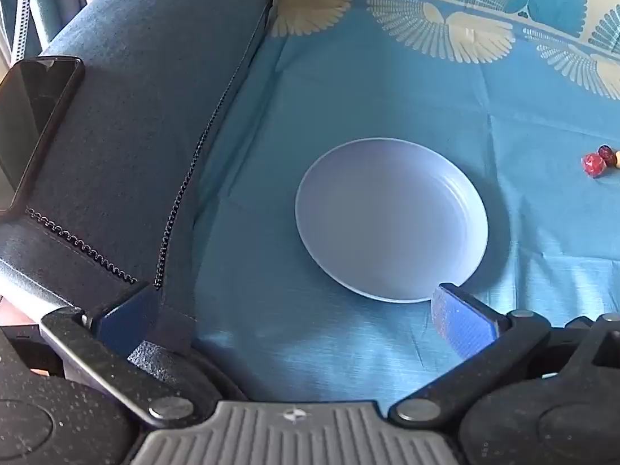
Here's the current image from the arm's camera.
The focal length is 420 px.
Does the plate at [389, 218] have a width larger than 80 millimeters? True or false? True
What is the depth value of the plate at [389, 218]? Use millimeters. Estimated at 419 millimeters.
